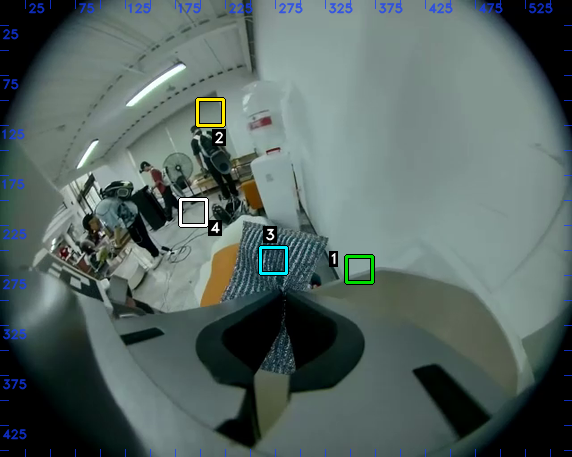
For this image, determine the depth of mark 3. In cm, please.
12.3 cm
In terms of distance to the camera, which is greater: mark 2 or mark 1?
mark 2
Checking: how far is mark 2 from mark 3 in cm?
390.8 cm
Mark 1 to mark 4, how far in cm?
332.2 cm
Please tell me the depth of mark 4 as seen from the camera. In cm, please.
272.2 cm
